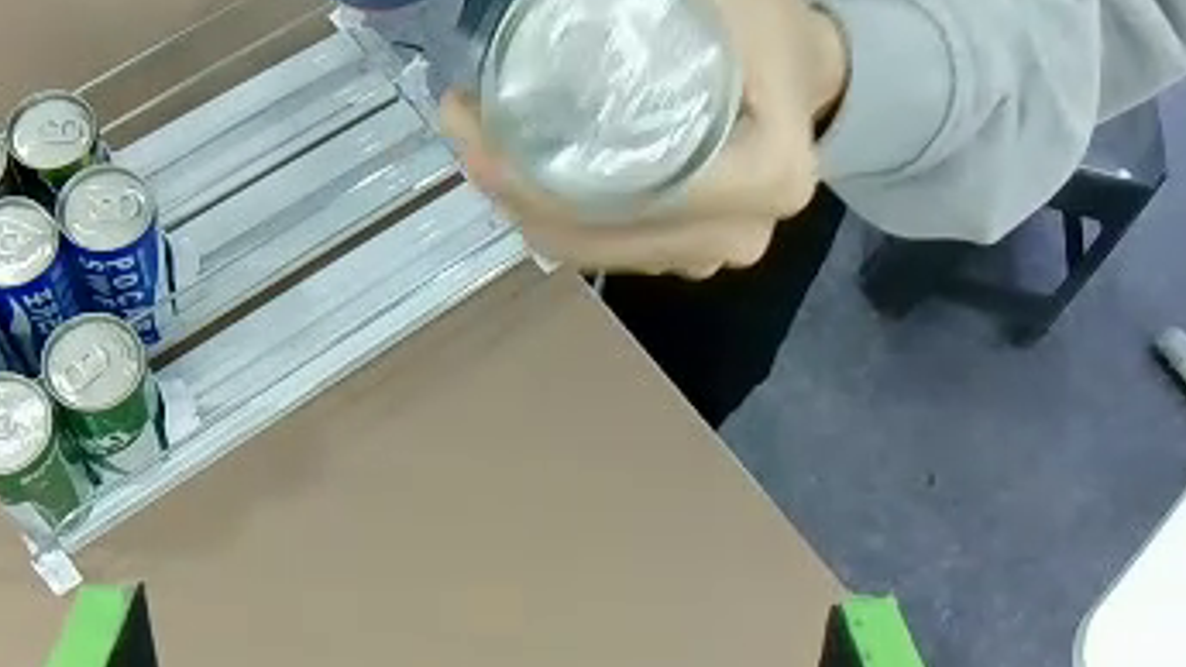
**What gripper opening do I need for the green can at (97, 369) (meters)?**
It measures about 0.049 m.

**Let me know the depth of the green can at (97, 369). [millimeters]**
Around 583 mm.

